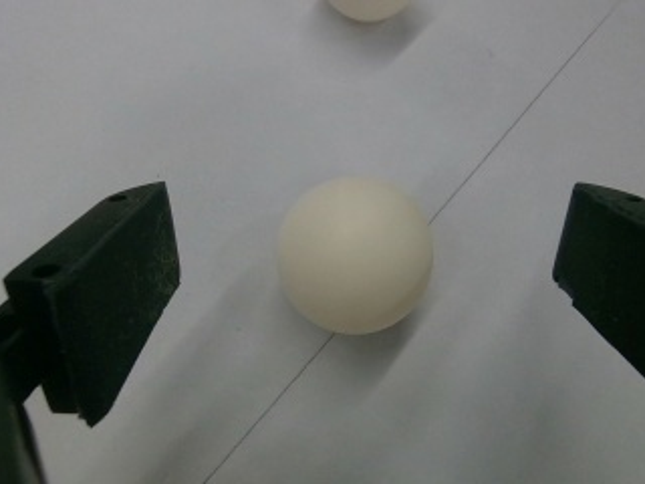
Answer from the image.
Input: Pixel (410, 380) — depth in m? Tell me briefly.
Output: Looks like 0.121 meters.
Input: Find out if pixel (31, 190) is farther than 0.062 meters from the camera
Output: Yes.
Input: Estimate the camera's range to pixel (579, 156). (in m) Tell me briefly.
Output: Somewhere near 0.149 meters.
Input: distance pixel (246, 438) and pixel (579, 156)
(in m) Tell me briefly.
Output: Straight line: 0.141 meters.
Input: Compute the depth of pixel (254, 406) in camera coordinates. (in m) Tell me briefly.
Output: Estimated at 0.117 meters.
Input: Taking depth into account, what's the distance between pixel (525, 309) and pixel (31, 190) in m? Answer in a sentence.
Output: I get 0.156 meters.
Input: How far into the scene is pixel (525, 309), counting from the camera in m? Answer in a sentence.
Output: The camera is 0.129 meters from pixel (525, 309).
